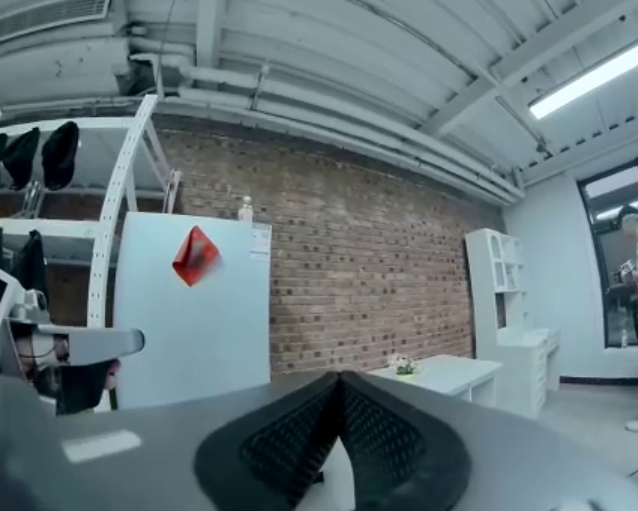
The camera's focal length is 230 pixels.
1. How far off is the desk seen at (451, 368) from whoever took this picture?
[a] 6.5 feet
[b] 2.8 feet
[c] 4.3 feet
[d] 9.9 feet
[c]
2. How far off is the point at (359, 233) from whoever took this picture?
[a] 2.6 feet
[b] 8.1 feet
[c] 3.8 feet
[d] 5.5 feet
[d]
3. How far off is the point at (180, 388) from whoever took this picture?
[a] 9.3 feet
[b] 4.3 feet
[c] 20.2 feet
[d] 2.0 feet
[d]
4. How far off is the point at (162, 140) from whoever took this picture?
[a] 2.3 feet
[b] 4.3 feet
[b]
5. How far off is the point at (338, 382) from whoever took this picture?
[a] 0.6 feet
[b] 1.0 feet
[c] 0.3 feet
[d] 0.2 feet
[c]
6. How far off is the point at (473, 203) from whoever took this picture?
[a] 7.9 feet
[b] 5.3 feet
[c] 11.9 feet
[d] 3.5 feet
[a]
